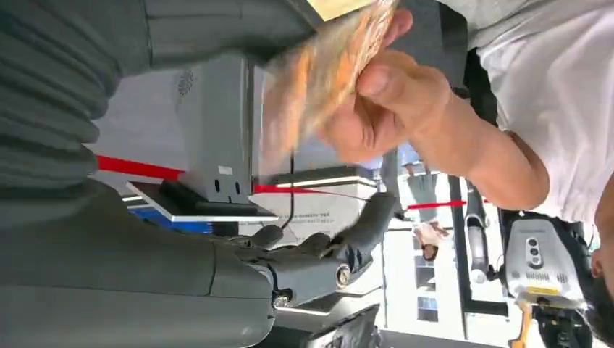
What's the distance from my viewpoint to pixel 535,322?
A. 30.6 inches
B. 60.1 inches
B.
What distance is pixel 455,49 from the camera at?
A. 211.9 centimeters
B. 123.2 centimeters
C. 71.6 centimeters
C.
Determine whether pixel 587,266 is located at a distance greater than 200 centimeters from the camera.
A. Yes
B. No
B.
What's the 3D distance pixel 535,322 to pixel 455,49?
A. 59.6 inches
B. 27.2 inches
A.
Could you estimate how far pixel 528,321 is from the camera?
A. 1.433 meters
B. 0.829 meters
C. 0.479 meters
A.
